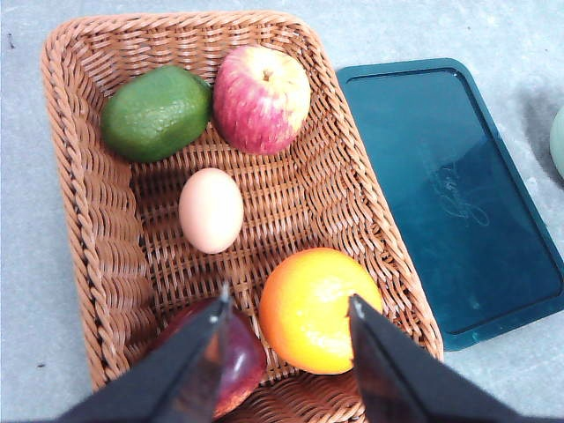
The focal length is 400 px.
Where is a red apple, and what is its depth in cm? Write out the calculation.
Pixel: (261, 88)
Endpoints: (261, 47), (261, 153)
Span in pixels = 153 - 47 = 106 px
True span: about 7.5 cm
Distance = focal length * true span / span in pixels = 400 * 7.5 / 106 = 28.3 cm
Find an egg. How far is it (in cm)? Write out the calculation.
Pixel: (210, 204)
Endpoints: (210, 167), (210, 253)
Span in pixels = 253 - 167 = 86 px
True span: about 5.8 cm
Distance = focal length * true span / span in pixels = 400 * 5.8 / 86 = 27.0 cm
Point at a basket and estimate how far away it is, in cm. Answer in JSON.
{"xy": [312, 194], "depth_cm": 32.1}
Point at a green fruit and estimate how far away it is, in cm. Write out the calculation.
Pixel: (159, 112)
Endpoints: (109, 145), (205, 81)
Span in pixels = sqrt((205 - 109)^2 + (145 - 81)^2) = 115 px
True span: about 8.0 cm
Distance = focal length * true span / span in pixels = 400 * 8.0 / 115 = 27.8 cm
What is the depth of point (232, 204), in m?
0.267
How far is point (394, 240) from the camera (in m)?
0.273
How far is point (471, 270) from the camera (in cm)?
35.0
